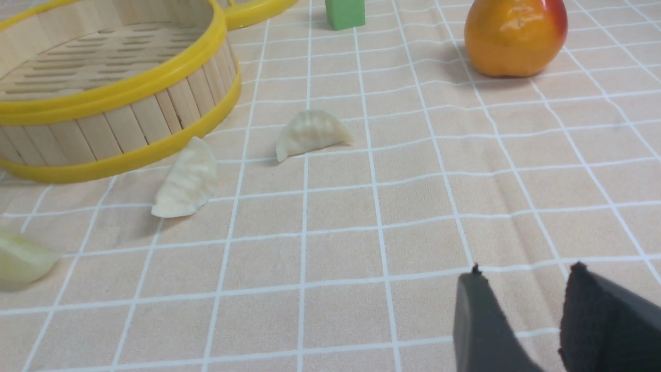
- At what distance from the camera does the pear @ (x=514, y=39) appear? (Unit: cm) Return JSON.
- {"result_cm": 37.6}
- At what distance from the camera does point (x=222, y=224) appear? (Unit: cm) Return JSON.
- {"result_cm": 31.2}
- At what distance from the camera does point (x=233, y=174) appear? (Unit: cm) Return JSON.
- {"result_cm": 34.9}
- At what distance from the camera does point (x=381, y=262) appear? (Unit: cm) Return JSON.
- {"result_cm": 27.5}
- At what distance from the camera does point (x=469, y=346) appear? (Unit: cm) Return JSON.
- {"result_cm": 9.0}
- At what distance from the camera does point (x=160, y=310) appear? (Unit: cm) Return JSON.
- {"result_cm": 26.7}
